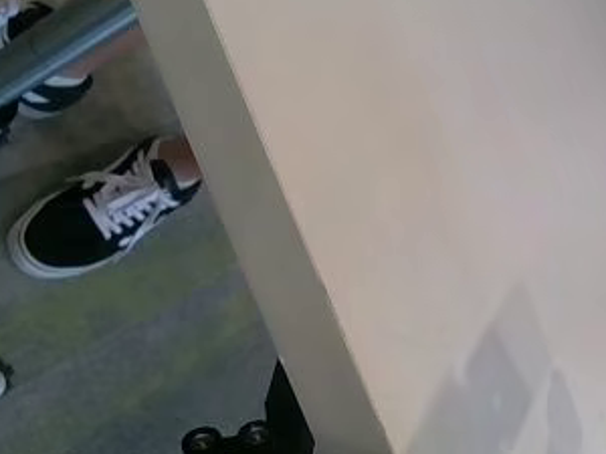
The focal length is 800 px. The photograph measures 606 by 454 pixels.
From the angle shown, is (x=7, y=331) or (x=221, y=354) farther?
(x=221, y=354)

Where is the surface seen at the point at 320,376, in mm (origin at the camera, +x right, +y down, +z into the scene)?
(3, 27, 146)

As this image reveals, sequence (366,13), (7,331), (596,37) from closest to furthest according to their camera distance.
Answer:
(366,13) < (596,37) < (7,331)

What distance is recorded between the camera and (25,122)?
1.02 metres

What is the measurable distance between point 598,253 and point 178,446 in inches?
35.61

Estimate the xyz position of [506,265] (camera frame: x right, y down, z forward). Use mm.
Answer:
(51, 10, 196)

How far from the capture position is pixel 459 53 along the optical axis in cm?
20.6

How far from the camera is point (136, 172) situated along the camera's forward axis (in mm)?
1014

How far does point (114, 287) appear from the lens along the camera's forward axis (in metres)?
1.06

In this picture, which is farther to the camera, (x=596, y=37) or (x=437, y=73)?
(x=596, y=37)

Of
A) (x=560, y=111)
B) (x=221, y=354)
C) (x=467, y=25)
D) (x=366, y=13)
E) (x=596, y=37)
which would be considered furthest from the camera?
(x=221, y=354)

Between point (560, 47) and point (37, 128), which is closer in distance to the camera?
point (560, 47)

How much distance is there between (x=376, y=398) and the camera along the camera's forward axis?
0.14m

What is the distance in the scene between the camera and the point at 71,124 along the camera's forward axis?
42.14 inches

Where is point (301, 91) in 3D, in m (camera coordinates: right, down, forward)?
(0.000, -0.025, 0.149)

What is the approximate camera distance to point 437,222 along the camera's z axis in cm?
17.6

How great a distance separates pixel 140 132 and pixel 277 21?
3.369 ft

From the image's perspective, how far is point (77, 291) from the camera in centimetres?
102.5

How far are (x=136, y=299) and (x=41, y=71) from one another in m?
0.65

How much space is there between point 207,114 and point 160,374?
97.9 centimetres

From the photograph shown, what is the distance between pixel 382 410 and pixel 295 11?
76mm

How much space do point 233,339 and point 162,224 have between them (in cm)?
19.4

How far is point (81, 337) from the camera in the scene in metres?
1.02
